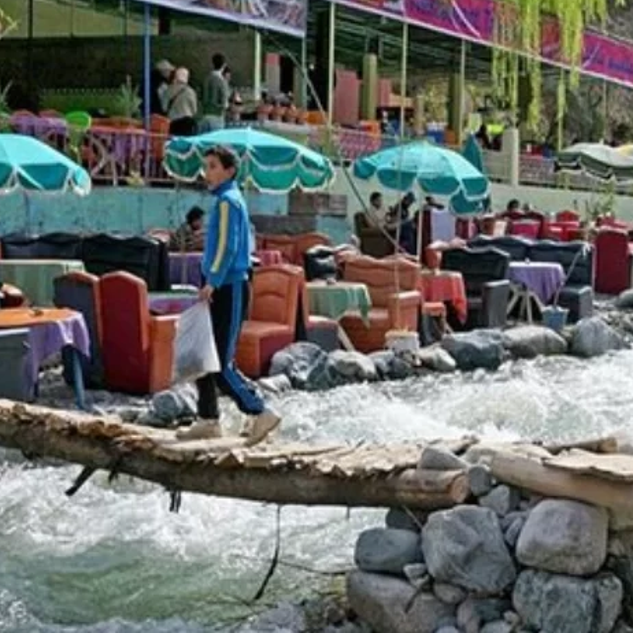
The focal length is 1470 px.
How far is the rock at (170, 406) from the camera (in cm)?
938.3
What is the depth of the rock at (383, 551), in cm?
569.9
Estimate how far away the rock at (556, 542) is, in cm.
539.1
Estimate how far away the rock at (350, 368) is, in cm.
1182.8
